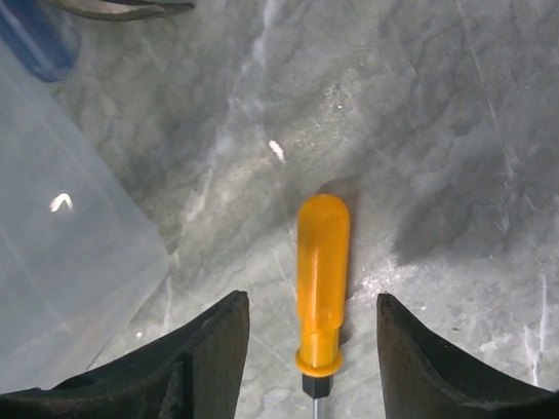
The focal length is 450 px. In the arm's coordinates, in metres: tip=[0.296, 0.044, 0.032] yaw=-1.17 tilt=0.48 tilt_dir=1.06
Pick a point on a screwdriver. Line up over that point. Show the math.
Screwdriver: pixel (324, 216)
Where the gripper would land: (319, 287)
Error right in the image ≈ 0.001 m
Error up in the image ≈ 0.026 m
Image right, in the arm's axes = (cos(yaw), sin(yaw)) = (cos(-1.17), sin(-1.17)) = (0.390, -0.921)
Image up, in the arm's axes = (-sin(yaw), cos(yaw)) = (0.921, 0.390)
Move = error right × image right + error up × image up = 0.001 × (0.390, -0.921) + 0.026 × (0.921, 0.390) = (0.024, 0.009) m
Goal = tip + move = (0.296, 0.044) + (0.024, 0.009) = (0.320, 0.053) m
Distance to move = √(0.024² + 0.009²) = 0.026 m
Lined up before moving (within 0.02 m)? 0.026 ≥ 0.02, so no
